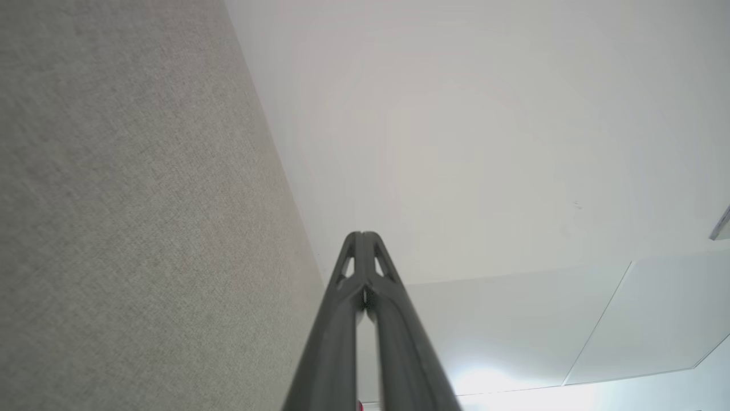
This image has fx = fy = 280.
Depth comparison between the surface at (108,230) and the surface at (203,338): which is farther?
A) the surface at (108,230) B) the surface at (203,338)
B)
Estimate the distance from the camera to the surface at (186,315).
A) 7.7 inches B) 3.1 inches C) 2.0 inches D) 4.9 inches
A)
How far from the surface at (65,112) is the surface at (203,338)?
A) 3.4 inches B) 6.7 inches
B)
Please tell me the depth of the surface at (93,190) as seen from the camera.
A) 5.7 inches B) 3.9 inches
A)
